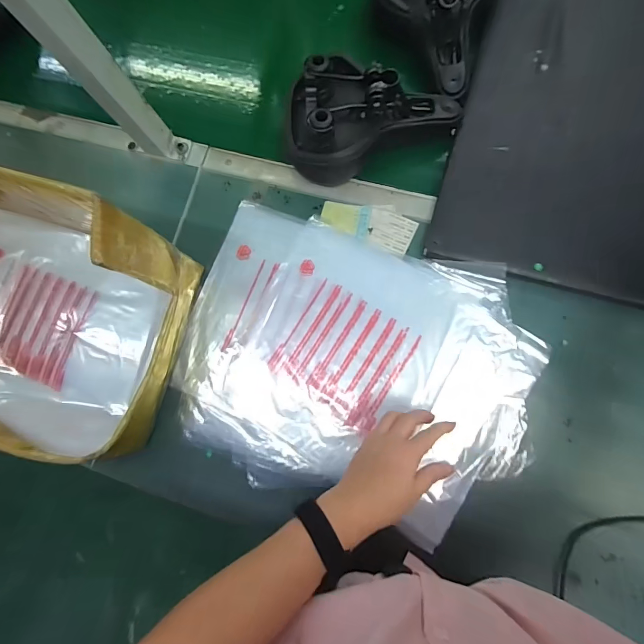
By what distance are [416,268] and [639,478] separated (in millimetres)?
395

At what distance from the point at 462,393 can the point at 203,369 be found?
15.00 inches

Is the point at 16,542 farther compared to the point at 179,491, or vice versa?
the point at 16,542

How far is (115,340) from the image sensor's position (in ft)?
1.846

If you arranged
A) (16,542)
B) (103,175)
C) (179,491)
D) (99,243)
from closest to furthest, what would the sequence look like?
(99,243)
(179,491)
(103,175)
(16,542)

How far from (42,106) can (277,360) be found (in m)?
0.865

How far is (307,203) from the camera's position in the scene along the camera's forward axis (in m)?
0.581

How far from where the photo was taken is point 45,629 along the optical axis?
1.254 m

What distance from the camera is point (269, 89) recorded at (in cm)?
103.4

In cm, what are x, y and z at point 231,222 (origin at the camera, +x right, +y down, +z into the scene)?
(-14.7, -16.0, 59.4)

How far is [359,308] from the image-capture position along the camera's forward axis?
545mm

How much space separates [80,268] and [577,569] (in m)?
0.814

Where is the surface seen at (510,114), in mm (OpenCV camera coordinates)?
(278, -305, 541)

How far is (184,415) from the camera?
556mm

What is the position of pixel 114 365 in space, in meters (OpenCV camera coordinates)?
(-0.314, 0.066, 0.556)

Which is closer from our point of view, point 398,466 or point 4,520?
point 398,466

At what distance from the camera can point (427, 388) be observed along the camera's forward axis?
0.515m

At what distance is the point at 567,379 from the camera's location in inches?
19.54

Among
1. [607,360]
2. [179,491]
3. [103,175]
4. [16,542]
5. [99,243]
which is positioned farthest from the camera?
[16,542]

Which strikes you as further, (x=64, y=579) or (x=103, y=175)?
(x=64, y=579)

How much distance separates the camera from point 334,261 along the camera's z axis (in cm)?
56.0

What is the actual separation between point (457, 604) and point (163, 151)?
698 millimetres

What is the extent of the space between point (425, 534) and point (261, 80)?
1140mm
